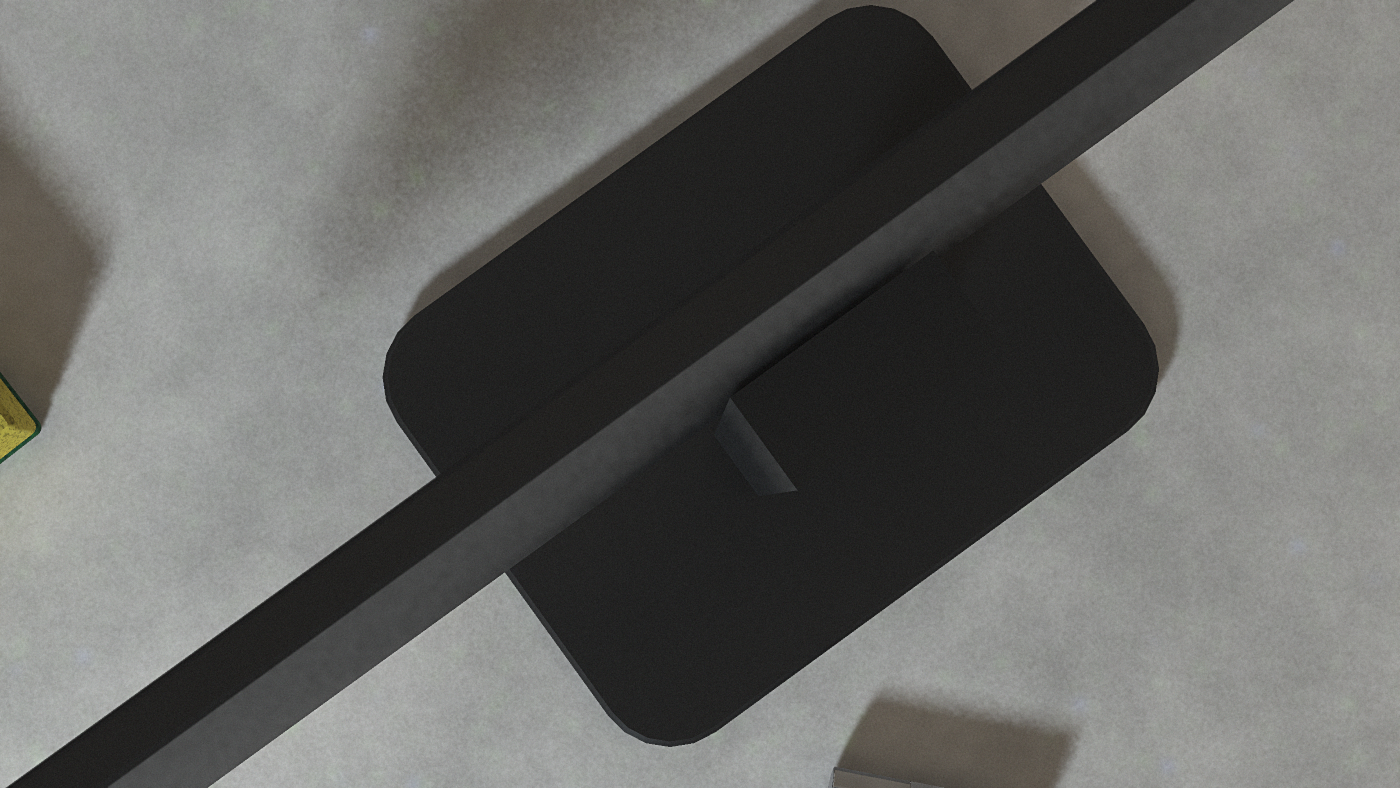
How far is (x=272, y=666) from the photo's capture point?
324 millimetres

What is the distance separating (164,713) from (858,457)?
0.49 metres

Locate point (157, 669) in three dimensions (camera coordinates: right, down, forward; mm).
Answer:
(-180, 92, 800)

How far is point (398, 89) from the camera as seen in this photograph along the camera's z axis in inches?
31.87

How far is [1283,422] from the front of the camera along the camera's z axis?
0.81 meters

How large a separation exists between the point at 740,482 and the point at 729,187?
0.10 metres

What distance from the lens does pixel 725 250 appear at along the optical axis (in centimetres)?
79.8

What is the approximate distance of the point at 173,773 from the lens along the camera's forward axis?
0.43m

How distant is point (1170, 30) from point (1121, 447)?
456 mm

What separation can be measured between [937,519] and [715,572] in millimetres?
75

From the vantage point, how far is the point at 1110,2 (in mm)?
328

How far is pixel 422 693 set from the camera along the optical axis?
2.624 ft

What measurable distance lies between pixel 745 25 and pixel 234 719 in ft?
1.53

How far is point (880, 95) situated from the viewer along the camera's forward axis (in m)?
0.80

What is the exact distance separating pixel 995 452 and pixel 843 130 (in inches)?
4.65

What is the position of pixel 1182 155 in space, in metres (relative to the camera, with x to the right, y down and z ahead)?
(0.163, -0.080, 0.810)

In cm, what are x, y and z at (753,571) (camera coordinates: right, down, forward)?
(1.8, 5.8, 79.3)

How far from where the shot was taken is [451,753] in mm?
799
